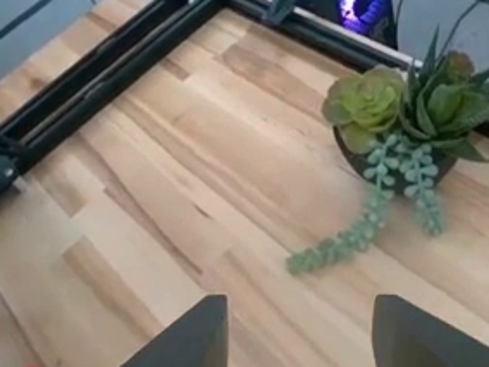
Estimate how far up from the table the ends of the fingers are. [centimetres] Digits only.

28.5

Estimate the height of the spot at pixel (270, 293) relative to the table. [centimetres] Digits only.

0.0

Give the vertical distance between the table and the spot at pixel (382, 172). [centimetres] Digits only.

5.8

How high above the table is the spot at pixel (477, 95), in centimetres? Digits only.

9.5

